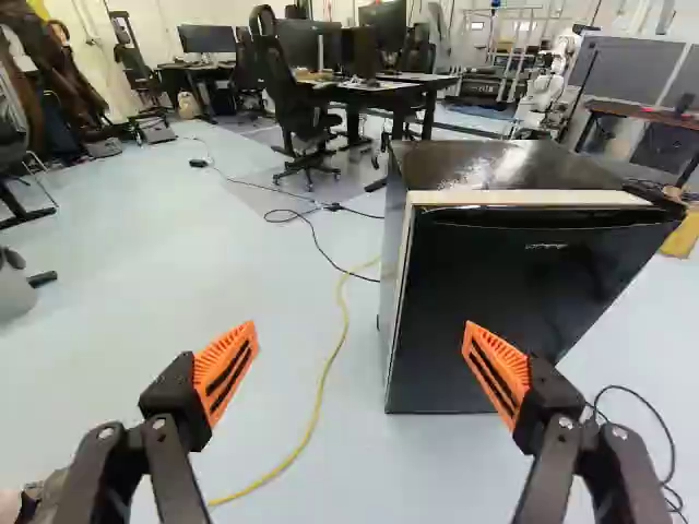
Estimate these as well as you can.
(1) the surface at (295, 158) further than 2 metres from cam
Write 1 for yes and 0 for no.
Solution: 1
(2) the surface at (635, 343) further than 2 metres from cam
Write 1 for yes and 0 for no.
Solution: 0
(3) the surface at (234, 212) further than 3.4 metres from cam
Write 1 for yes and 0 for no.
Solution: 0
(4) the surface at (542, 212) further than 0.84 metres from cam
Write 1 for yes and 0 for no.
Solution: 0
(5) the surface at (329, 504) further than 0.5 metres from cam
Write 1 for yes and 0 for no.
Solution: 1
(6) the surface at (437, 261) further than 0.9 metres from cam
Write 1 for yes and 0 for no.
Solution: 0
